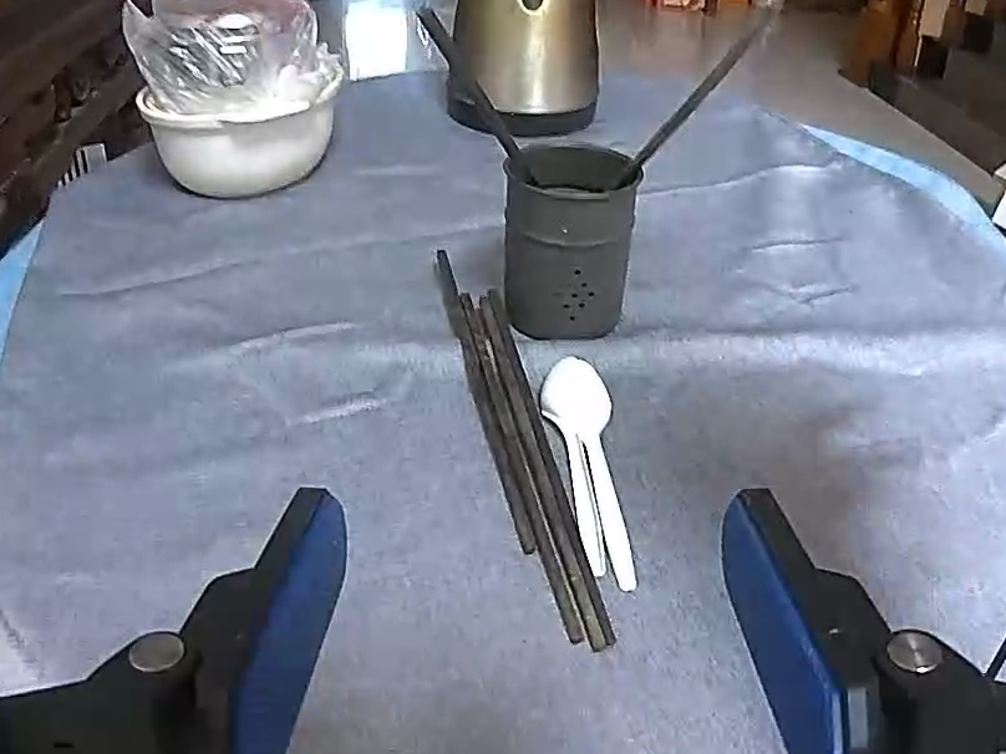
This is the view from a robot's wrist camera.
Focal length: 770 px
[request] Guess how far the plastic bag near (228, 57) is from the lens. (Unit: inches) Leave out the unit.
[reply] 21.2
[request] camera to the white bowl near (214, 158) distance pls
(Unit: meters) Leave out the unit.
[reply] 0.574
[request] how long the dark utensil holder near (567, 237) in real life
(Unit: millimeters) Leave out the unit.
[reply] 122
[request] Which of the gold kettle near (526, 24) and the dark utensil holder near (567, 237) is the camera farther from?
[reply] gold kettle
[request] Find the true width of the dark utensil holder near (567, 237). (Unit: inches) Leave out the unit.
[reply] 2.8
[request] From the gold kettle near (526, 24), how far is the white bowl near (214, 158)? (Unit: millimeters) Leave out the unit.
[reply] 310
